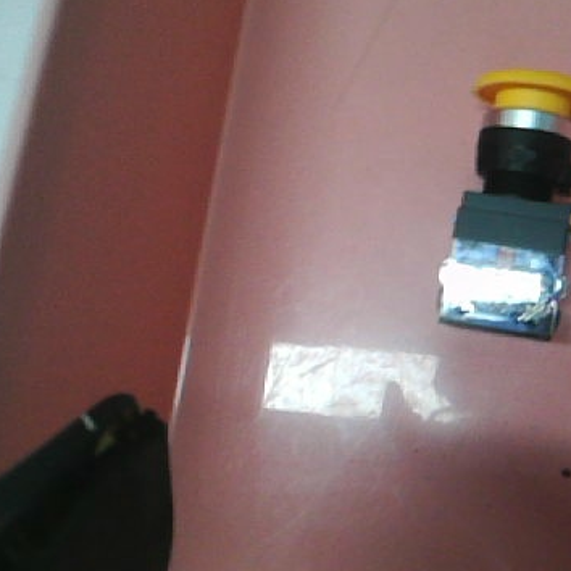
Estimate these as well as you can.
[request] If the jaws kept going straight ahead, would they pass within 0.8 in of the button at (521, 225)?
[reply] no
